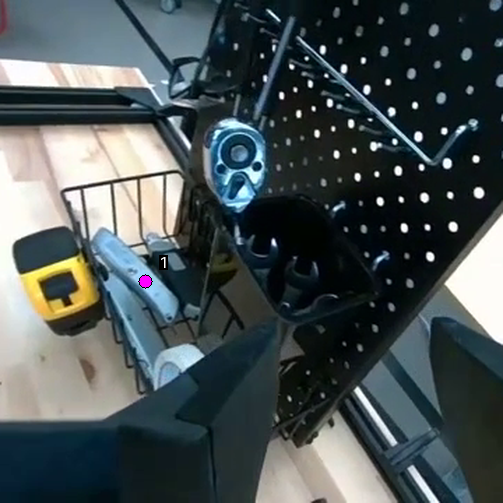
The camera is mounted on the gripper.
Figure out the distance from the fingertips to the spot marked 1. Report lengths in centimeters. around 40.2 centimeters
